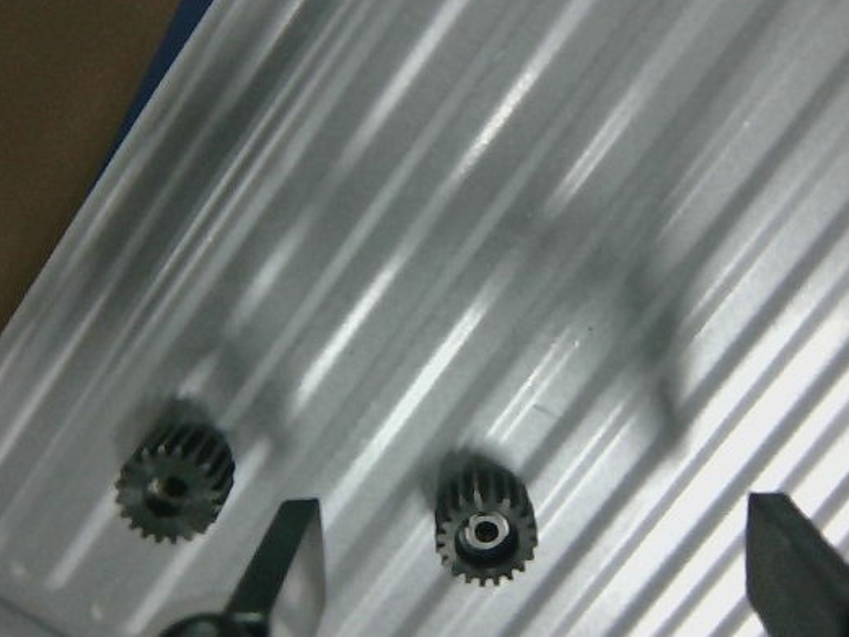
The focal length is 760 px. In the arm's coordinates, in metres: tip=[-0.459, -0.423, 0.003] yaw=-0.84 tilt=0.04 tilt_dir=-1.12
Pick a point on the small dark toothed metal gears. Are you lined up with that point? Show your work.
Small dark toothed metal gears: at (483, 523)
Where the gripper would land: (530, 518)
Error right in the image ≈ -0.010 m
Error up in the image ≈ -0.002 m
Image right, in the arm's axes = (cos(yaw), sin(yaw)) = (cos(-0.84), sin(-0.84)) = (0.667, -0.745)
Image up, in the arm's axes = (-sin(yaw), cos(yaw)) = (0.745, 0.667)
Move = error right × image right + error up × image up = -0.010 × (0.667, -0.745) + (-0.002) × (0.745, 0.667) = (-0.008, 0.006) m
New position = tip + move = (-0.459, -0.423) + (-0.008, 0.006) = (-0.467, -0.417) m
Distance to move = √((-0.008)² + 0.006²) = 0.010 m
Lined up (within 0.02 m)? 0.010 < 0.02, so yes
